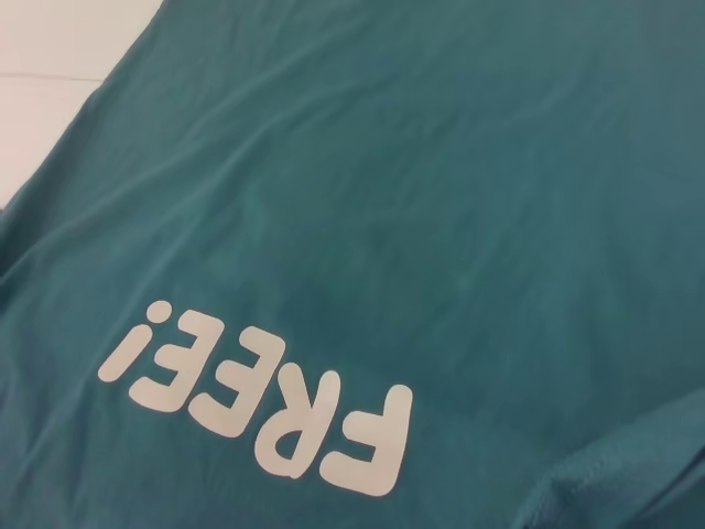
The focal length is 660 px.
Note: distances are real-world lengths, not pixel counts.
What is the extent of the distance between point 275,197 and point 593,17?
206mm

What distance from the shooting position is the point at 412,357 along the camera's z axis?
0.984ft

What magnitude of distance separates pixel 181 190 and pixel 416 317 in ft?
0.615

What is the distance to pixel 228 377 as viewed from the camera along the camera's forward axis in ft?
1.082

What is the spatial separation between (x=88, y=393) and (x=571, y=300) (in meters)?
0.246

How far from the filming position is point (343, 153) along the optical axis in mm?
387

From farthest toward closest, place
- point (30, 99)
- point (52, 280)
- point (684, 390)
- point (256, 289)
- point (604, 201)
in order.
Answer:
point (30, 99), point (52, 280), point (256, 289), point (604, 201), point (684, 390)

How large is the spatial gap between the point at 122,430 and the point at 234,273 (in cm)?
9.6

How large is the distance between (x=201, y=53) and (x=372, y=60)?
0.144m

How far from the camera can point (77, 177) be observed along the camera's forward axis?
45.5cm

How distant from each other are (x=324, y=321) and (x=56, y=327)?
16.5cm

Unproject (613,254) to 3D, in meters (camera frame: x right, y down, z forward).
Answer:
(0.111, -0.006, 0.295)

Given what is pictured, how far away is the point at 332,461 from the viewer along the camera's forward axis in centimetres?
28.7

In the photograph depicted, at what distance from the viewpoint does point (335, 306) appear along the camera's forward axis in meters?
0.330

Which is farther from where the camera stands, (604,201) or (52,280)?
(52,280)

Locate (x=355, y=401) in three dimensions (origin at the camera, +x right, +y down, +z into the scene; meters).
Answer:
(-0.002, 0.060, 0.298)

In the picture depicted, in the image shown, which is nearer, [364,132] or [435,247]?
[435,247]

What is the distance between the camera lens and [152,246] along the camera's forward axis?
397 millimetres

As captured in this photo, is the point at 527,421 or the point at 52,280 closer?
the point at 527,421

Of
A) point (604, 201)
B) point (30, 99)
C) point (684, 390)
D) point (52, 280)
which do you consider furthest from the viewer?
point (30, 99)

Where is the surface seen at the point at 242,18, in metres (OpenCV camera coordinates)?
(-0.086, -0.184, 0.499)

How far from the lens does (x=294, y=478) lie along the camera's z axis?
28.9cm

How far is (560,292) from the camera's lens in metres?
0.293
